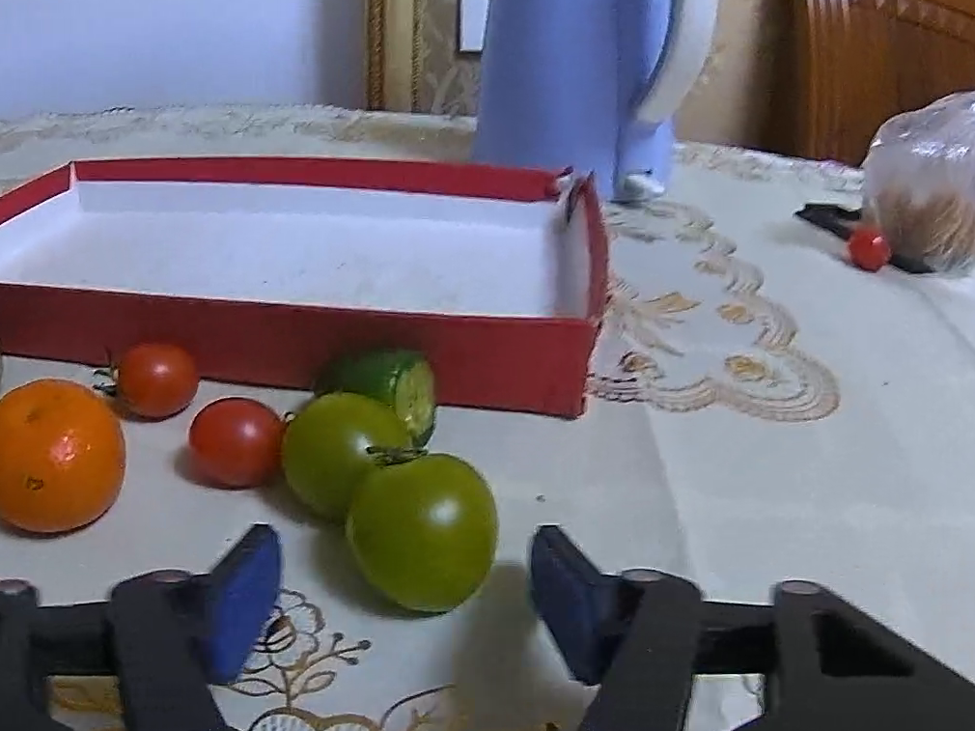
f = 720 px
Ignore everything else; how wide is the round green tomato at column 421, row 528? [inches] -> About 1.3 in across.
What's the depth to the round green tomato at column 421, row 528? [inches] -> 5.9 in, roughly.
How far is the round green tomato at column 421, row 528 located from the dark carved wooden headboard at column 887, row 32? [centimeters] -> Looks like 119.4 cm.
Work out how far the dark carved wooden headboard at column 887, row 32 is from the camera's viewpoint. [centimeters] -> The depth is 86.8 cm.
